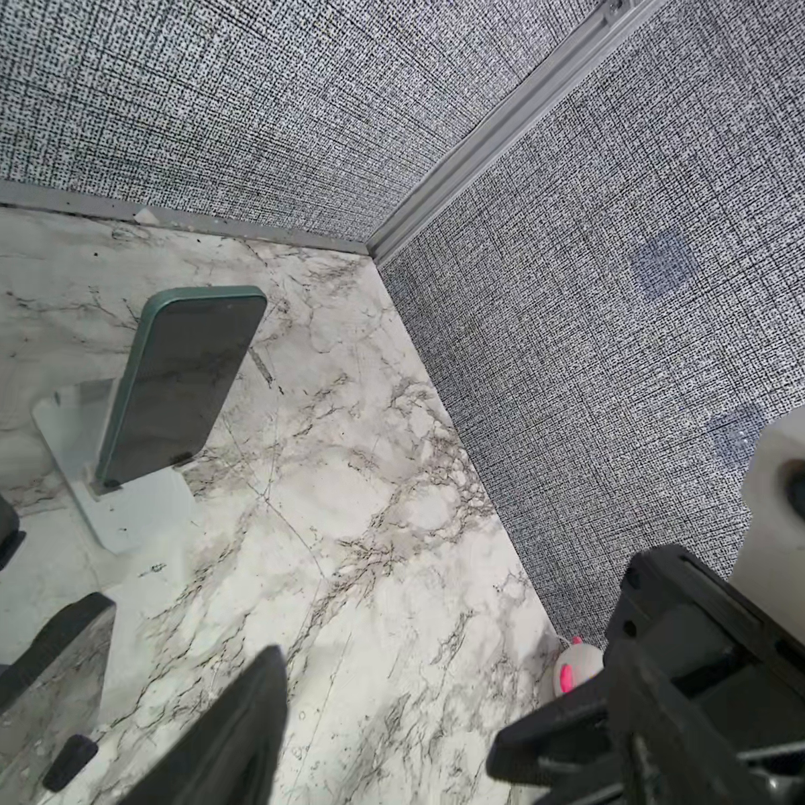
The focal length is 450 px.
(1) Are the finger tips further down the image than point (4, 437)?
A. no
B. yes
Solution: B.
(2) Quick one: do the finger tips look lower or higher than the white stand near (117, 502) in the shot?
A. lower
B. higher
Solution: A.
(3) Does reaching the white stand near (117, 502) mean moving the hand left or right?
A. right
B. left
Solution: B.
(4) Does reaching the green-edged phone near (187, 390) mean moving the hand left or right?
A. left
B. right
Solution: A.
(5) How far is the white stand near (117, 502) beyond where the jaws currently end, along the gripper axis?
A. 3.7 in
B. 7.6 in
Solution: B.
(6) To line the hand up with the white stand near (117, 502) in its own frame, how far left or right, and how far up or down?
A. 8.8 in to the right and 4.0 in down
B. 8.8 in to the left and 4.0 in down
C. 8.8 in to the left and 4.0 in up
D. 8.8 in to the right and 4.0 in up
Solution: B.
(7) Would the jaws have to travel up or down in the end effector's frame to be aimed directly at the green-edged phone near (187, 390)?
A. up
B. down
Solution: B.
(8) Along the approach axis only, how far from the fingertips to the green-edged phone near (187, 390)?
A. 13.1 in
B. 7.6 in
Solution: B.
